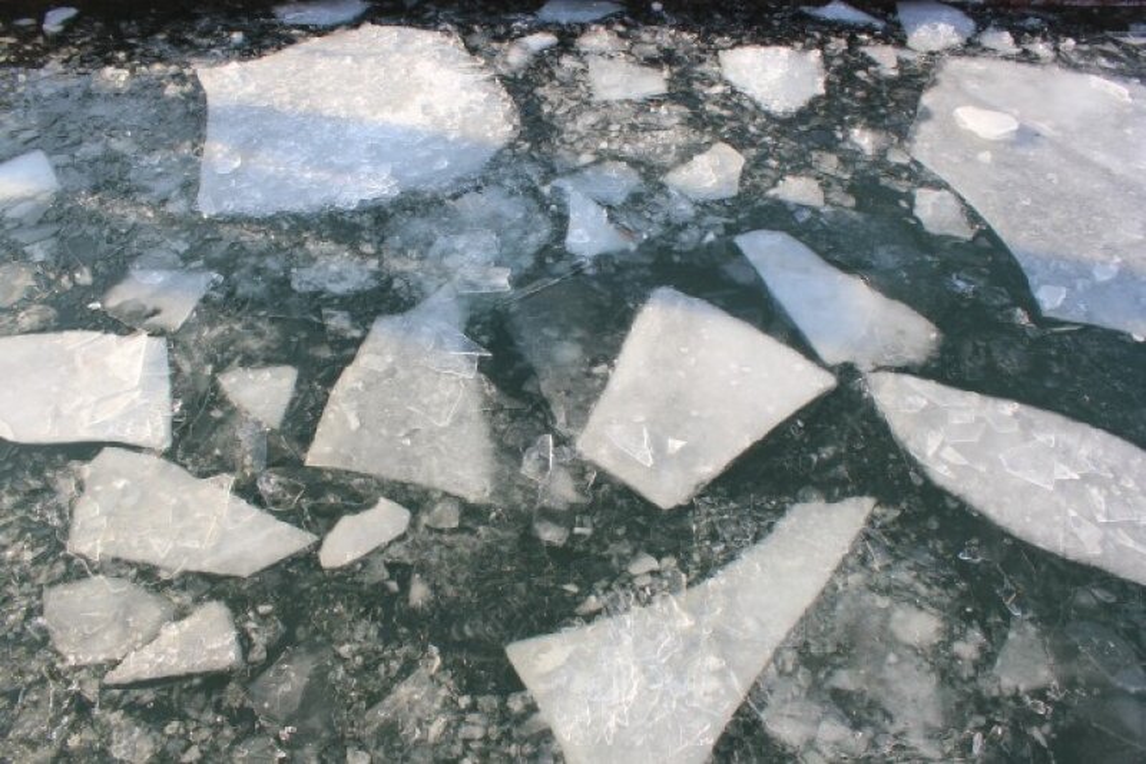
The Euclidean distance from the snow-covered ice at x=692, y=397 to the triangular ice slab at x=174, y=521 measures 1.97m.
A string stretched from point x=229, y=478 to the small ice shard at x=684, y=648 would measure 1.77m.
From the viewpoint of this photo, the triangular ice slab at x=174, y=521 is 4.27m away.
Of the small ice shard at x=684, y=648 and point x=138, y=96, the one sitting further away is point x=138, y=96.
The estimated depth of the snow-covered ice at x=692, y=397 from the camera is 4.60m.
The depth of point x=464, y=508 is 4.35m.
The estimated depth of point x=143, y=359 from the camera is 4.74m.
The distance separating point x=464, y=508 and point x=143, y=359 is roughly 1.48m.
